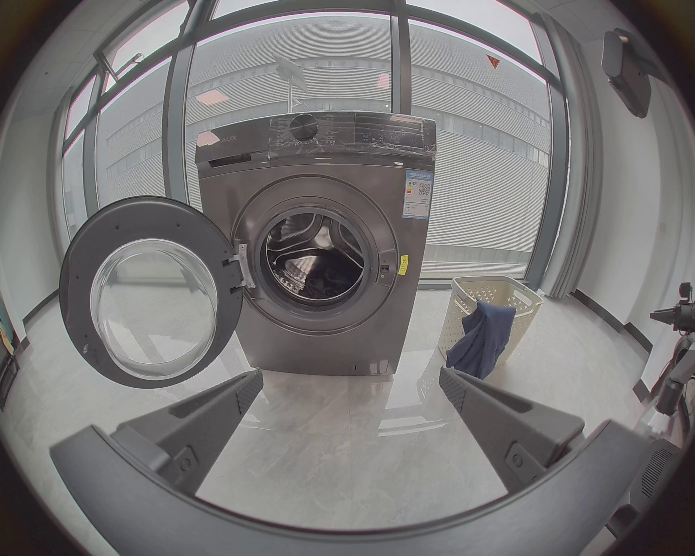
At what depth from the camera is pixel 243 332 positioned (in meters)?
0.590

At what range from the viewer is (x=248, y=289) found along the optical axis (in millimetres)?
524

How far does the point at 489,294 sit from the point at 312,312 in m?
0.824

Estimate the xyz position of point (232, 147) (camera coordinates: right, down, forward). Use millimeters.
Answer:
(-265, -300, 338)

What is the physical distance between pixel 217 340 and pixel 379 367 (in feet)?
1.814

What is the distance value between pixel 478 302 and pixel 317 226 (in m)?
0.627

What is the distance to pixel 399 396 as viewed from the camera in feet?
2.007

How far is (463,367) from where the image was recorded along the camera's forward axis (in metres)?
0.584

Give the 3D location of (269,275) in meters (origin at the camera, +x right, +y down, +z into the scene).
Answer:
(-0.238, -0.006, 0.547)

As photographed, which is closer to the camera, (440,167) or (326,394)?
(326,394)

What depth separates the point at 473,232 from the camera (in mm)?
1229

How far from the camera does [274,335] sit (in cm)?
58.9

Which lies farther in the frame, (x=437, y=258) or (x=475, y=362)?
(x=437, y=258)

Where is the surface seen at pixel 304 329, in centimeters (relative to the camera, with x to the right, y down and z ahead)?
(-13.6, 16.5, 57.9)

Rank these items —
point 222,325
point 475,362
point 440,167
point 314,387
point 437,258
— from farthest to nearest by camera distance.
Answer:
point 437,258, point 440,167, point 314,387, point 475,362, point 222,325

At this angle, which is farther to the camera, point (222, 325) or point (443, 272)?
point (443, 272)

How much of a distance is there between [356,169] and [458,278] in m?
0.599

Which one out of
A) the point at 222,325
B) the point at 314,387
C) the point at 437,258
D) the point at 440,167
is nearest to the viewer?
the point at 222,325

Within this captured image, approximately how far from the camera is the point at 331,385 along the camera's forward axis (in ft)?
2.152

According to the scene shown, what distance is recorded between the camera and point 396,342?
23.63 inches

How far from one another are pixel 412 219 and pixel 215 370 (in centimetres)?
92.6

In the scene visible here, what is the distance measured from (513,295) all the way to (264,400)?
115.1 centimetres

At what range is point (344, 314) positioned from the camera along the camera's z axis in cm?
55.4
